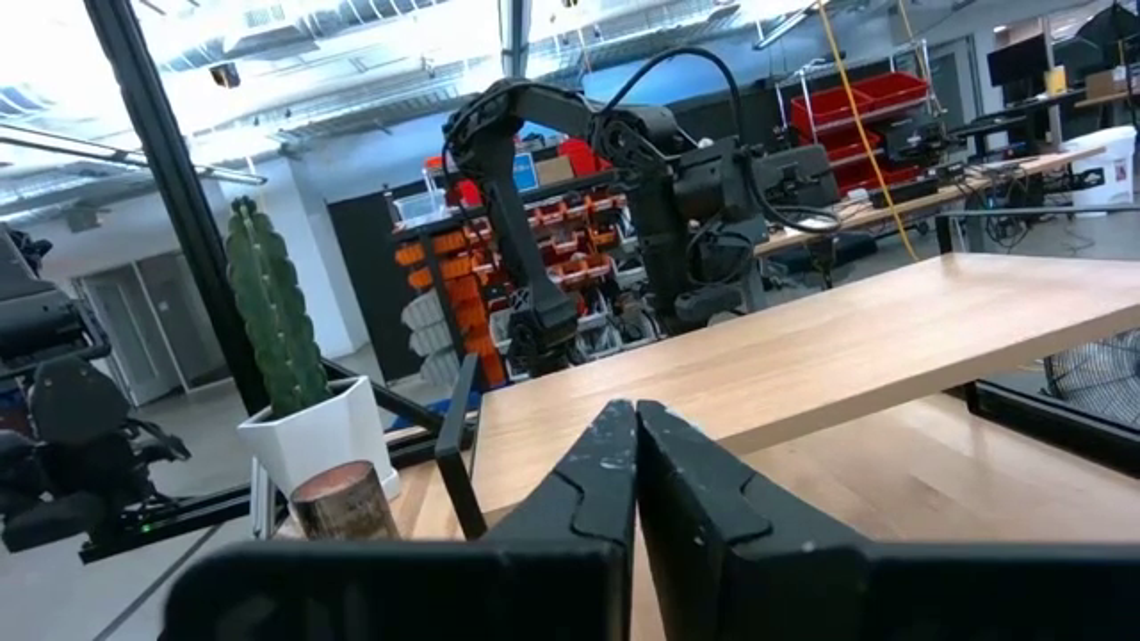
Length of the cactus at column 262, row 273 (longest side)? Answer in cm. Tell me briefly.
Somewhere around 23.7 cm.
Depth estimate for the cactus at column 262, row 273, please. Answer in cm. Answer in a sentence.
That's 61.2 cm.
